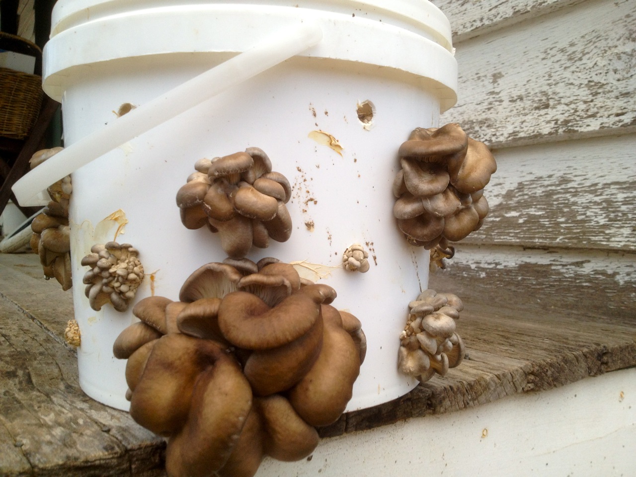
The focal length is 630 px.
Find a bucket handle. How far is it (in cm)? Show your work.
Location: (167, 109)
Edges: (14, 193), (317, 25)
Apparent size = √((317 - 14)² + (193 - 25)²) = 346 px
True size ≈ 21.3 cm
Depth = focal length · true size / apparent size = 630 · 21.3 / 346 = 38.8 cm
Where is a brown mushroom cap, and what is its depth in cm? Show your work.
Location: (327, 374)
Edges: (315, 425), (339, 313)
Apparent size = √((339 - 315)² + (425 - 313)²) = 115 px
True size ≈ 6.6 cm
Depth = focal length · true size / apparent size = 630 · 6.6 / 115 = 36.2 cm
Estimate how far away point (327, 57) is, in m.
0.41
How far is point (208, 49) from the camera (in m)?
0.39
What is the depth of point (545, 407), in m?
0.58
